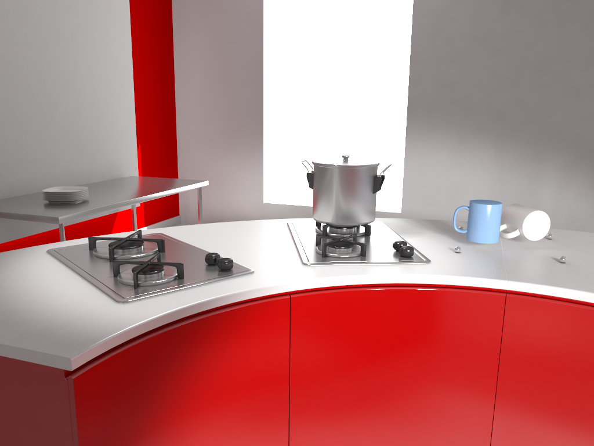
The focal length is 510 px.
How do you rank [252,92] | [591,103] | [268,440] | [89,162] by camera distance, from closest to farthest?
[268,440]
[89,162]
[591,103]
[252,92]

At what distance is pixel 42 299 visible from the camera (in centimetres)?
93

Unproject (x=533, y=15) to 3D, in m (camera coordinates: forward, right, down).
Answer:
(4.17, 1.92, -1.67)

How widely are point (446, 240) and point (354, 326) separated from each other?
440 mm

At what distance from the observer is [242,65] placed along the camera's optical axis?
507cm

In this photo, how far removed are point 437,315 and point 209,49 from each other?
4.63 metres

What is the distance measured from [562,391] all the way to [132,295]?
34.9 inches

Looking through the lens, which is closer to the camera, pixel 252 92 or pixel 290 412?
pixel 290 412

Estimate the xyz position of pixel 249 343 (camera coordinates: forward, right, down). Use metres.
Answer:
(1.02, -0.09, 0.24)

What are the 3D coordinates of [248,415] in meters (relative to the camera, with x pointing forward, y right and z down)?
(1.05, -0.10, 0.39)

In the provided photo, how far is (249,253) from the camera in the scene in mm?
1250

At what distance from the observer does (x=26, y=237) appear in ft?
12.2

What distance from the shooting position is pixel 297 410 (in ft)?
3.66

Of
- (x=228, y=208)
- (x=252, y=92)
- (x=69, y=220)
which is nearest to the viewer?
(x=69, y=220)

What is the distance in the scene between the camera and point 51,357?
2.38ft

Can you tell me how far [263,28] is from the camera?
4928 millimetres

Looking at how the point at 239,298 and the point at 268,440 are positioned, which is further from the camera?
the point at 268,440

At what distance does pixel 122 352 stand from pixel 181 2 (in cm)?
505

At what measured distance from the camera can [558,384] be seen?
107 centimetres

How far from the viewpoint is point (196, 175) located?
18.0 feet

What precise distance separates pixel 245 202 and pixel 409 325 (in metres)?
4.32

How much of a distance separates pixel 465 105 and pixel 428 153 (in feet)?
1.67

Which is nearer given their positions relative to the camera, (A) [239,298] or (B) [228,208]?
(A) [239,298]
